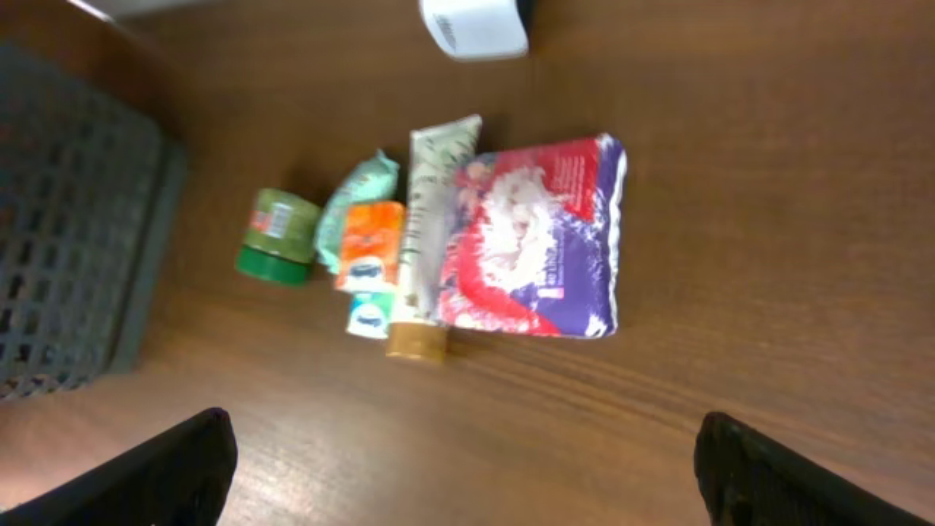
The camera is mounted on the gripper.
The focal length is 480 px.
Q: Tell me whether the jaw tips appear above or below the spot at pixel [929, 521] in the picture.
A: above
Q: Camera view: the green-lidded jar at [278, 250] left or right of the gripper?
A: left
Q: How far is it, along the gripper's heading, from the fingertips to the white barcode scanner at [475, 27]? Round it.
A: roughly 0.38m
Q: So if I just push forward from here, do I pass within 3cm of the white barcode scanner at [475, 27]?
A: no
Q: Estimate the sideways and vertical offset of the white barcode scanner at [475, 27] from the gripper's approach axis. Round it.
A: 0.01m to the right / 0.09m up
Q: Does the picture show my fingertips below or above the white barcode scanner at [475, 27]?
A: below
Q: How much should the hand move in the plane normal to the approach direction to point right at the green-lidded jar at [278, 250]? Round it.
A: 0.18m to the left / 0.10m down
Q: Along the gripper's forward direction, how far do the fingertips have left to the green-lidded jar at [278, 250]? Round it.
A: roughly 0.34m
